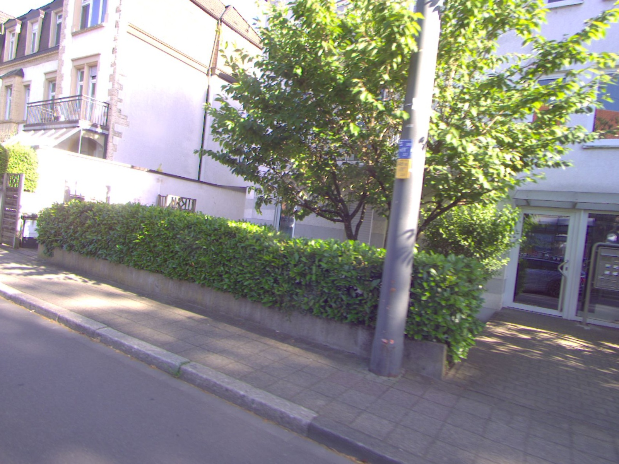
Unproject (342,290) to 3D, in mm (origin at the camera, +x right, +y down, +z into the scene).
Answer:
(396, 684, 4572)

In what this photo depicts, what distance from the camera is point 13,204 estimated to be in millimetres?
10108

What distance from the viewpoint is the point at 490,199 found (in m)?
5.27

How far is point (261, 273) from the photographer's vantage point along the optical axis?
5226 mm

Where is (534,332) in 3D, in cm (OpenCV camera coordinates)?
(368, 159, 609)

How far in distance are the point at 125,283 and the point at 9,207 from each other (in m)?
5.55

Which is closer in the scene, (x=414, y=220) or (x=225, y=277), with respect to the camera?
(x=414, y=220)

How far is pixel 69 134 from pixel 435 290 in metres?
15.7

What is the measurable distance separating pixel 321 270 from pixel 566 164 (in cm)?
379

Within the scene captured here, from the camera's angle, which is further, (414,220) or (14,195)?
(14,195)

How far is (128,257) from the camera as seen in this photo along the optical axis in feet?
22.4

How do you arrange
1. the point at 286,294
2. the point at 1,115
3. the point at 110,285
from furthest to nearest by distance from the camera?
the point at 1,115, the point at 110,285, the point at 286,294

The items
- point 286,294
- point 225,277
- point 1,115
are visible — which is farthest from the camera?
point 1,115

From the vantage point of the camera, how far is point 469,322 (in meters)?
4.00

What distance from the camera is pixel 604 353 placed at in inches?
209

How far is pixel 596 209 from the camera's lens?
710 centimetres

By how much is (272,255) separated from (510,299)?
18.3 feet

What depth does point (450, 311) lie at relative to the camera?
3925mm

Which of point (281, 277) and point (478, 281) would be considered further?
point (281, 277)

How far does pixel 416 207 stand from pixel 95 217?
20.8ft

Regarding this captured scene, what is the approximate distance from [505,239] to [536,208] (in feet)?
7.95

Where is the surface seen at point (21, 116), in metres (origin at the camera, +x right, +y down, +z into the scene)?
(-16.05, -6.17, 22.03)

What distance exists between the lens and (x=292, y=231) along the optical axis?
1081cm
